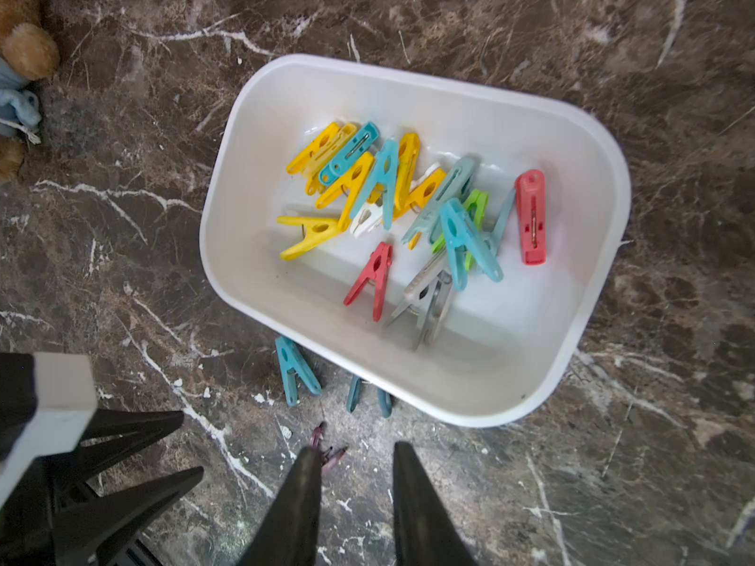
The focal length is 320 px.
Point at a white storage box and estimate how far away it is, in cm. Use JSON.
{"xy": [490, 372], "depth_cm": 21.2}
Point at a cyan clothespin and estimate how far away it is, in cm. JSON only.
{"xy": [291, 360], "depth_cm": 26.9}
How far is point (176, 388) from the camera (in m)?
0.331
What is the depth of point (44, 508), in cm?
15.7
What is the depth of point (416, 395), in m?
0.179
